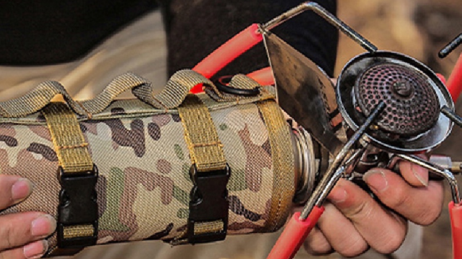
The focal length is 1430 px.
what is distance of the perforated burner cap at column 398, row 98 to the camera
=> 74.0 centimetres
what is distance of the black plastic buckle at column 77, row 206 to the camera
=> 74.6 centimetres
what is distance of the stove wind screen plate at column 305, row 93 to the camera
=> 76.0 centimetres
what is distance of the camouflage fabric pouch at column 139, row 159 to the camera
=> 75.8 centimetres
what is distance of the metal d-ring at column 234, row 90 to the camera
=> 79.6 centimetres
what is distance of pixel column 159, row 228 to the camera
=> 77.3 centimetres
